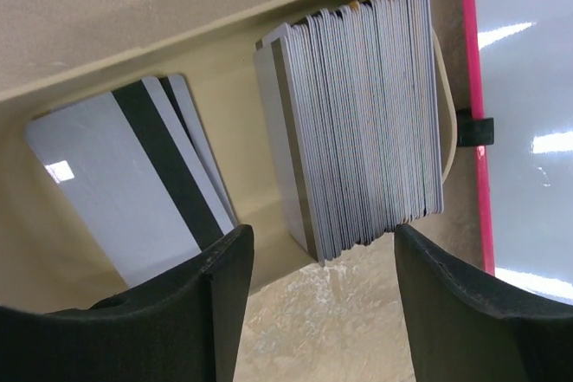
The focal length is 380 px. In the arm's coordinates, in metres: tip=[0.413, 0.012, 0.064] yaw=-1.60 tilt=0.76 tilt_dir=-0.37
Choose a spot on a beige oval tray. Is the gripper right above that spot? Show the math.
Beige oval tray: pixel (25, 247)
Going straight down, the gripper lands at: (323, 231)
Offset right in the picture ≈ -0.115 m
Offset up in the picture ≈ -0.006 m
Picture right, in the arm's axes = (cos(yaw), sin(yaw)) = (cos(-1.60), sin(-1.60)) = (-0.029, -1.000)
Picture up, in the arm's axes = (-sin(yaw), cos(yaw)) = (1.000, -0.029)
Move = offset right × picture right + offset up × picture up = -0.115 × (-0.029, -1.000) + (-0.006) × (1.000, -0.029) = (-0.003, 0.115) m
Target = tip + move = (0.413, 0.012) + (-0.003, 0.115) = (0.410, 0.127) m
Length of the move = √((-0.003)² + 0.115²) = 0.115 m
Lined up (within 0.02 m)? 0.115 ≥ 0.02, so no
